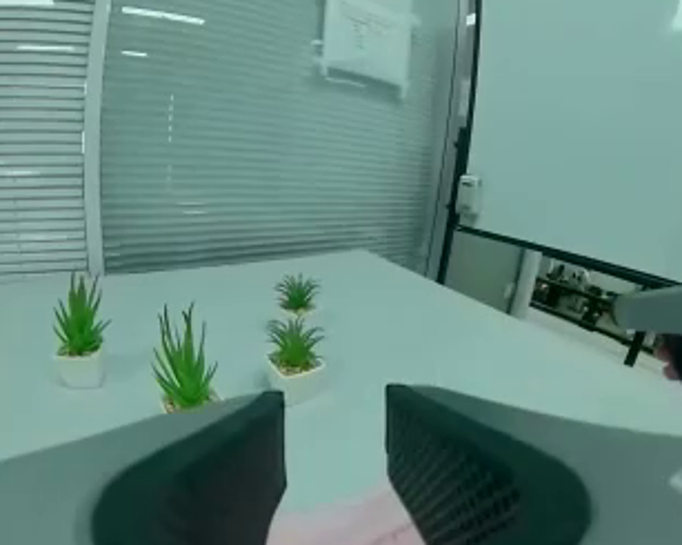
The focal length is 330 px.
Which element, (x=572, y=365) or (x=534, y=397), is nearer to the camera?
(x=534, y=397)

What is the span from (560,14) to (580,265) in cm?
69.0

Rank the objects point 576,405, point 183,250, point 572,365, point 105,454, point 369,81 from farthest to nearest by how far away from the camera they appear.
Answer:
point 369,81 > point 183,250 > point 572,365 > point 576,405 > point 105,454

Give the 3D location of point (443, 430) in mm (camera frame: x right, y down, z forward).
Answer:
(26, 41, 83)

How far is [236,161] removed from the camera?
754mm

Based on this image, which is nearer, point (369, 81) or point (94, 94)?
point (94, 94)

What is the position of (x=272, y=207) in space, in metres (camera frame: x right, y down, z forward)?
(-0.180, -0.167, 0.850)

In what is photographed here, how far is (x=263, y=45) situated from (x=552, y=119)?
784mm

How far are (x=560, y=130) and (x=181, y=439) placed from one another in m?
1.019

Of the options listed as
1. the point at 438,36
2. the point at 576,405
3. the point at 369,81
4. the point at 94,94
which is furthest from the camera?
the point at 438,36

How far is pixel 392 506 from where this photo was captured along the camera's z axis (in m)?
0.250

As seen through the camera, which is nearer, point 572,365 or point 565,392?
point 565,392

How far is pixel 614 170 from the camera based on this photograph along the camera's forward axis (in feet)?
2.244

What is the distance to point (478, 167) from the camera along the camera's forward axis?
0.966 meters

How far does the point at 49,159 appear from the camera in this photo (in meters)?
0.512

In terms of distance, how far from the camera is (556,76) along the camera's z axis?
0.727 meters

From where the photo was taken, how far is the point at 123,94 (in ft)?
1.825

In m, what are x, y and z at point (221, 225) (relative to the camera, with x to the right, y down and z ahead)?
(-0.296, -0.112, 0.788)

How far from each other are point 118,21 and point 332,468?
84.3cm

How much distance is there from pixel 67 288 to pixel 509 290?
6.864 ft

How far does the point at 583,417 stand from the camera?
14.17 inches

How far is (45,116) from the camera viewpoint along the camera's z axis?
0.478m

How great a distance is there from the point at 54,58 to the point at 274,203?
23.81 inches
